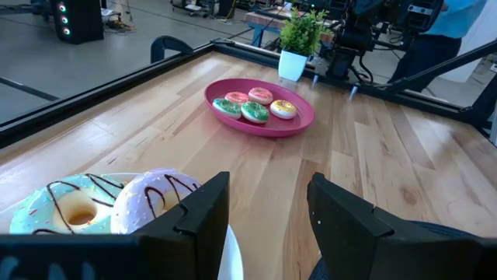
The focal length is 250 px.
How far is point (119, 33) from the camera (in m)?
3.907
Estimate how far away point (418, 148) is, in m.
0.472
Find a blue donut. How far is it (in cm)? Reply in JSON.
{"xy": [67, 208], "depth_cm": 16.0}
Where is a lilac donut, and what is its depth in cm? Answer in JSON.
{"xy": [163, 186], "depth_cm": 14.9}
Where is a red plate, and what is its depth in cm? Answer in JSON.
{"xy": [280, 129], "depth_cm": 42.3}
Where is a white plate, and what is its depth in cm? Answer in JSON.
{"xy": [231, 267], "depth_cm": 19.5}
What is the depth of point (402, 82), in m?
0.660
